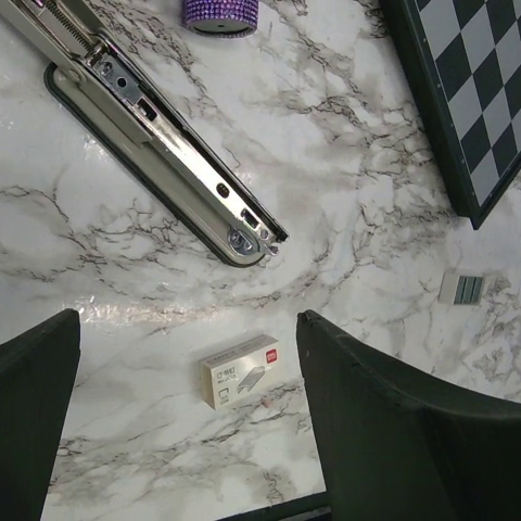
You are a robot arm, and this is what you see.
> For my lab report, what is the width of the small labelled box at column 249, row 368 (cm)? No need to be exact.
3 cm
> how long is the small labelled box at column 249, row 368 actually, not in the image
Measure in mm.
56 mm
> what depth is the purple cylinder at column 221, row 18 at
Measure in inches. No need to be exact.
8 in
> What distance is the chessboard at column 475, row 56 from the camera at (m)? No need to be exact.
0.32 m
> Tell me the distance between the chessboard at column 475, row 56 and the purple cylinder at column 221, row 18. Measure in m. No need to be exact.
0.24 m
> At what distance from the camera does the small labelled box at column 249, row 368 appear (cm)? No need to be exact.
27 cm
